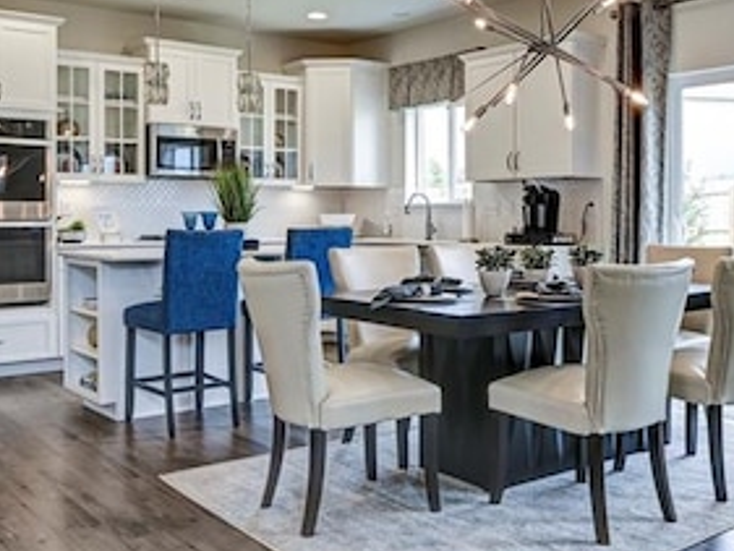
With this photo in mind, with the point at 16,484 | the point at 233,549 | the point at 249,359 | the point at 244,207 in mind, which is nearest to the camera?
the point at 233,549

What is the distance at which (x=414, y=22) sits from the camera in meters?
7.90

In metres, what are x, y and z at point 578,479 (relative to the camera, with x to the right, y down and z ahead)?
(0.91, 0.87, 3.77)

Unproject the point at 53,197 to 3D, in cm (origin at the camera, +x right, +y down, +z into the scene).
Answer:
(-221, -55, 652)

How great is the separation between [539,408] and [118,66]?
5186 mm

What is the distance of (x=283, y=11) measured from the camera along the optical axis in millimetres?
7473

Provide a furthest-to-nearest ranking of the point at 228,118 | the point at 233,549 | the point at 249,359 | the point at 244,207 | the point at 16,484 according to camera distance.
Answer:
the point at 228,118, the point at 244,207, the point at 249,359, the point at 16,484, the point at 233,549

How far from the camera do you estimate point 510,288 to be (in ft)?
13.2

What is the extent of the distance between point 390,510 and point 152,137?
4.77 metres

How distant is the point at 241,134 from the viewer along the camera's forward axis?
310 inches

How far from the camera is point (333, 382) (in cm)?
331

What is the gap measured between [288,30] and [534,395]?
5.81 metres

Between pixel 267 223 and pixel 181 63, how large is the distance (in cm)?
164

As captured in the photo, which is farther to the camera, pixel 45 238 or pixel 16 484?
pixel 45 238

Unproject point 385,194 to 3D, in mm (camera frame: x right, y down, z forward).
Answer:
(182, -749, 8436)

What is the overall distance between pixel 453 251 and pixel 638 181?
1434mm

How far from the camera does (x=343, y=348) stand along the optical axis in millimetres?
4556

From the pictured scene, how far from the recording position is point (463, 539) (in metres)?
3.09

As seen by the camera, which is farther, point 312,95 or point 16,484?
point 312,95

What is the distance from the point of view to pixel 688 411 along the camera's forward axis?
410cm

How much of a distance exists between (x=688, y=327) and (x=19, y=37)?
4.87 meters

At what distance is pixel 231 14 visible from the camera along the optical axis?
760 centimetres

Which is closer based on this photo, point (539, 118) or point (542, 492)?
point (542, 492)
